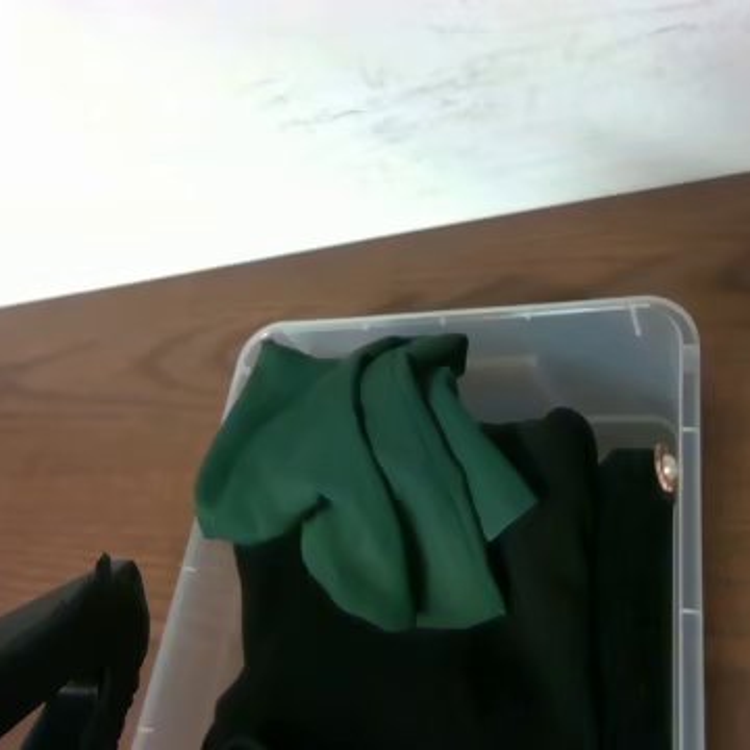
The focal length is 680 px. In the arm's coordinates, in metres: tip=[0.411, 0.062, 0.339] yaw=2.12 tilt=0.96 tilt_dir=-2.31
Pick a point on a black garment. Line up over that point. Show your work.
Black garment: at (634, 507)
Where the gripper would land: (672, 688)
Error right in the image ≈ -0.010 m
Error up in the image ≈ 0.080 m
Image right, in the arm's axes = (cos(yaw), sin(yaw)) = (cos(2.12), sin(2.12)) = (-0.522, 0.853)
Image up, in the arm's axes = (-sin(yaw), cos(yaw)) = (-0.853, -0.522)
Move = error right * image right + error up * image up = -0.010 * (-0.522, 0.853) + 0.080 * (-0.853, -0.522) = (-0.063, -0.050) m
Target = tip + move = (0.411, 0.062) + (-0.063, -0.050) = (0.348, 0.012) m
Distance to move = sqrt((-0.063)^2 + (-0.050)^2) = 0.080 m
Lined up before moving (within 0.02 m)? 0.080 >= 0.02, so no
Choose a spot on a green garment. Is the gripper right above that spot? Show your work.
Green garment: at (351, 455)
Where the gripper would land: (672, 688)
Error right in the image ≈ -0.136 m
Error up in the image ≈ 0.102 m
Image right, in the arm's axes = (cos(yaw), sin(yaw)) = (cos(2.12), sin(2.12)) = (-0.522, 0.853)
Image up, in the arm's axes = (-sin(yaw), cos(yaw)) = (-0.853, -0.522)
Move = error right * image right + error up * image up = -0.136 * (-0.522, 0.853) + 0.102 * (-0.853, -0.522) = (-0.016, -0.169) m
Target = tip + move = (0.411, 0.062) + (-0.016, -0.169) = (0.395, -0.107) m
Distance to move = sqrt((-0.016)^2 + (-0.169)^2) = 0.170 m
Lined up (within 0.02 m)? 0.170 >= 0.02, so no
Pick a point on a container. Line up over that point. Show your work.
Container: at (601, 357)
Where the gripper would land: (672, 688)
Error right in the image ≈ -0.024 m
Error up in the image ≈ 0.178 m
Image right, in the arm's axes = (cos(yaw), sin(yaw)) = (cos(2.12), sin(2.12)) = (-0.522, 0.853)
Image up, in the arm's axes = (-sin(yaw), cos(yaw)) = (-0.853, -0.522)
Move = error right * image right + error up * image up = -0.024 * (-0.522, 0.853) + 0.178 * (-0.853, -0.522) = (-0.139, -0.113) m
Target = tip + move = (0.411, 0.062) + (-0.139, -0.113) = (0.272, -0.051) m
Distance to move = sqrt((-0.139)^2 + (-0.113)^2) = 0.179 m
Lined up before moving (within 0.02 m)? 0.179 >= 0.02, so no
